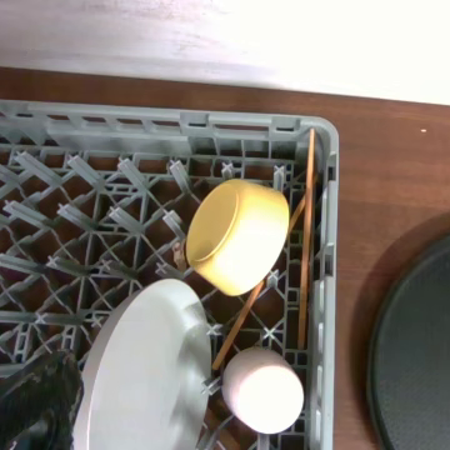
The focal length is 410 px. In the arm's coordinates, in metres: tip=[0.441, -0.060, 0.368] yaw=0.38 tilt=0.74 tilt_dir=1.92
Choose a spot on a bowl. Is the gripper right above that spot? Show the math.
Bowl: pixel (236, 234)
Spot straight below the gripper: (268, 352)
Offset right in the image ≈ -0.030 m
Offset up in the image ≈ 0.100 m
Image right, in the arm's axes = (cos(yaw), sin(yaw)) = (cos(0.38), sin(0.38)) = (0.929, 0.371)
Image up, in the arm's axes = (-sin(yaw), cos(yaw)) = (-0.371, 0.929)
Move = offset right × image right + offset up × image up = -0.030 × (0.929, 0.371) + 0.100 × (-0.371, 0.929) = (-0.065, 0.082) m
Target = tip + move = (0.441, -0.060) + (-0.065, 0.082) = (0.376, 0.022) m
Length of the move = √((-0.065)² + 0.082²) = 0.105 m
Lined up (within 0.02 m)? 0.105 ≥ 0.02, so no
